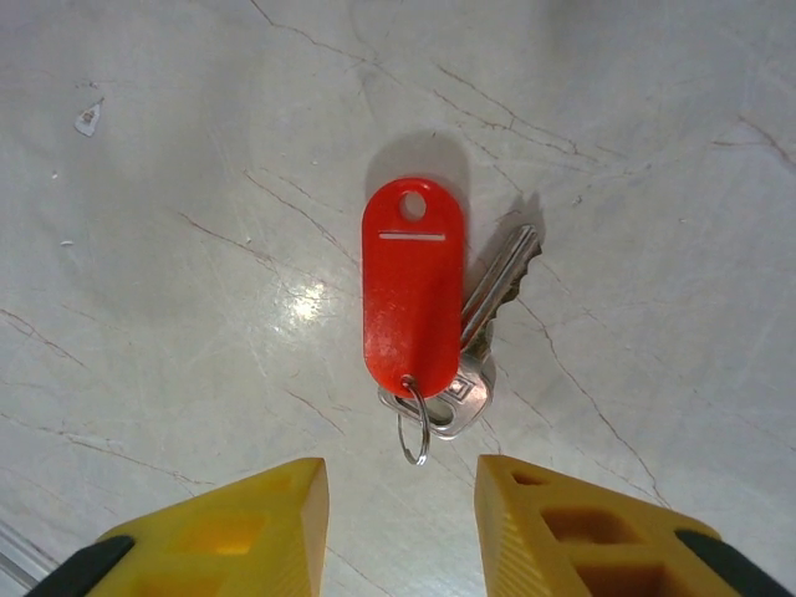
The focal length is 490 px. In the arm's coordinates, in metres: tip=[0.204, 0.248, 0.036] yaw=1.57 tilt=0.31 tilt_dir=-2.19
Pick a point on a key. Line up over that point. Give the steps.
Key: at (454, 409)
Where the gripper would land: (425, 420)
Gap right in the picture ≈ 0.007 m
Gap up in the picture ≈ 0.003 m
Picture right, in the arm's axes = (cos(yaw), sin(yaw)) = (cos(1.57), sin(1.57)) = (0.001, 1.000)
Picture up, in the arm's axes = (-sin(yaw), cos(yaw)) = (-1.000, 0.001)
Move = gap right × picture right + gap up × picture up = 0.007 × (0.001, 1.000) + 0.003 × (-1.000, 0.001) = (-0.003, 0.007) m
New position = tip + move = (0.204, 0.248) + (-0.003, 0.007) = (0.201, 0.255) m
Length of the move = √((-0.003)² + 0.007²) = 0.008 m
Lined up before moving (within 0.02 m)? 0.008 < 0.02, so yes
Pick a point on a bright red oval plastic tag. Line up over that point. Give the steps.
Bright red oval plastic tag: at (413, 258)
Where the gripper would land: (425, 420)
Gap right in the picture ≈ -0.001 m
Gap up in the picture ≈ 0.039 m
Picture right, in the arm's axes = (cos(yaw), sin(yaw)) = (cos(1.57), sin(1.57)) = (0.001, 1.000)
Picture up, in the arm's axes = (-sin(yaw), cos(yaw)) = (-1.000, 0.001)
Move = gap right × picture right + gap up × picture up = -0.001 × (0.001, 1.000) + 0.039 × (-1.000, 0.001) = (-0.039, -0.001) m
New position = tip + move = (0.204, 0.248) + (-0.039, -0.001) = (0.165, 0.247) m
Length of the move = √((-0.039)² + (-0.001)²) = 0.039 m
Lined up before moving (within 0.02 m)? 0.039 ≥ 0.02, so no
